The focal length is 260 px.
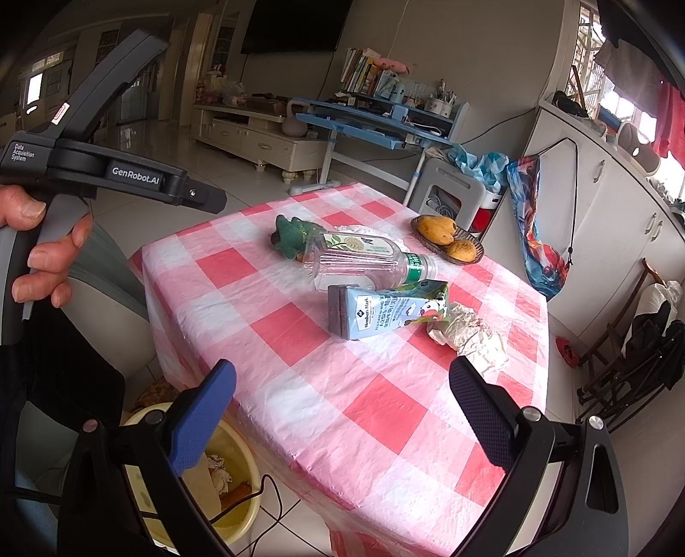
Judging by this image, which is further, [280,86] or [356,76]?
[280,86]

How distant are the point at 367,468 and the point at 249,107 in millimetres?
2226

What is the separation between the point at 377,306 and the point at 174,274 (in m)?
0.215

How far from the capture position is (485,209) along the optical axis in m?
1.065

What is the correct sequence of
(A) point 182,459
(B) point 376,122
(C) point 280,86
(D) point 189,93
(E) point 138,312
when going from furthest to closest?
(D) point 189,93
(C) point 280,86
(B) point 376,122
(E) point 138,312
(A) point 182,459

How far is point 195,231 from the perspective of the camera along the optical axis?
1.003 feet

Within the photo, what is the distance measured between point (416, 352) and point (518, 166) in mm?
1105

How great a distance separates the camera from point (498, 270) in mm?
448

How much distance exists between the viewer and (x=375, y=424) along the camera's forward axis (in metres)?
0.186

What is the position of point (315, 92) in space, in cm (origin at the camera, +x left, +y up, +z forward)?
(19.8, 142.3, 153.5)

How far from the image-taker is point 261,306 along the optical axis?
249mm

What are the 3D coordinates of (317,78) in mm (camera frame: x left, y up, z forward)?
(184, 1524, 1467)

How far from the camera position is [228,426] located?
0.292 meters

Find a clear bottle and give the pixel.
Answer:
(364,266)

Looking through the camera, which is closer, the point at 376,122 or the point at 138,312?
the point at 138,312

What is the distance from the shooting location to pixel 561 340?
3.404ft

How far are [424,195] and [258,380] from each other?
1.279 meters

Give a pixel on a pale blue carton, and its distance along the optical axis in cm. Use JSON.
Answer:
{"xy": [385, 311], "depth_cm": 22.4}

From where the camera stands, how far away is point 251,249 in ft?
1.028
